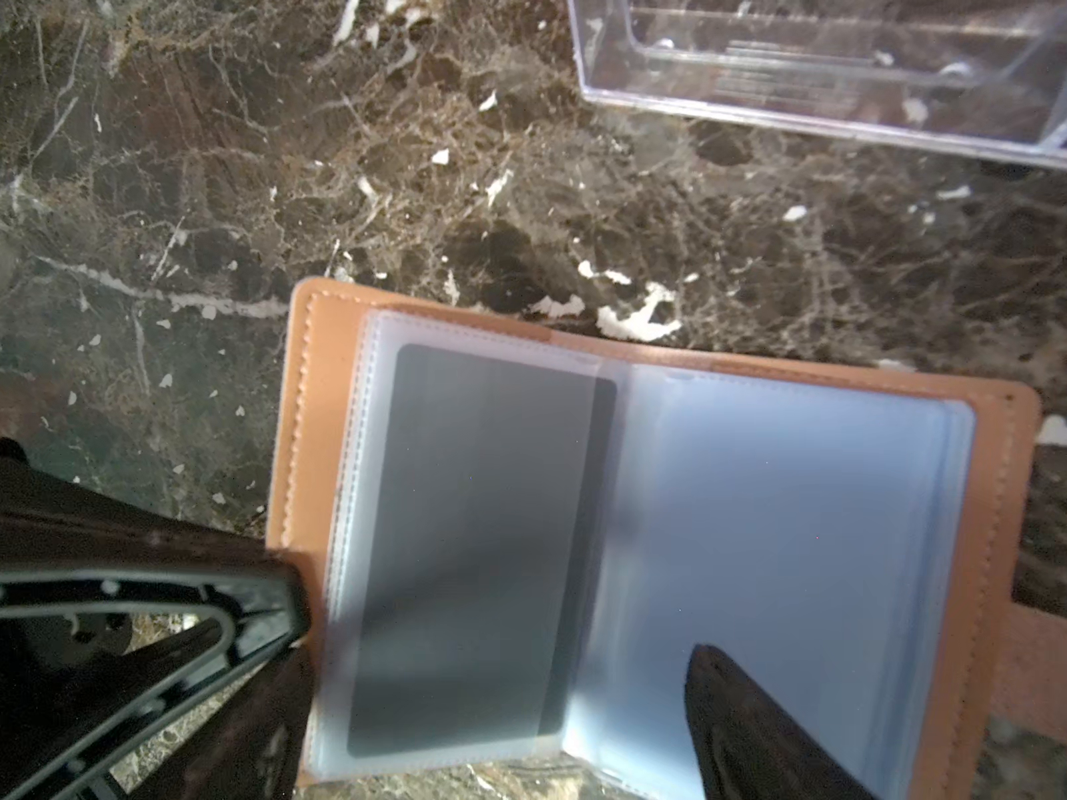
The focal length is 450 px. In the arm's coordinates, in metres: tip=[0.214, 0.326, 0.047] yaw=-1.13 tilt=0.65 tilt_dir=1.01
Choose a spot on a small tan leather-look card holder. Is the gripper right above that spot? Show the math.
Small tan leather-look card holder: at (835, 518)
Spot straight below the gripper: (505, 657)
Offset right in the picture ≈ 0.066 m
Offset up in the picture ≈ 0.031 m
Picture right, in the arm's axes = (cos(yaw), sin(yaw)) = (cos(-1.13), sin(-1.13)) = (0.427, -0.904)
Picture up, in the arm's axes = (-sin(yaw), cos(yaw)) = (0.904, 0.427)
Move = offset right × picture right + offset up × picture up = 0.066 × (0.427, -0.904) + 0.031 × (0.904, 0.427) = (0.056, -0.046) m
New position = tip + move = (0.214, 0.326) + (0.056, -0.046) = (0.270, 0.280) m
Distance to move = √(0.056² + (-0.046)²) = 0.072 m
Lined up (within 0.02 m)? 0.072 ≥ 0.02, so no
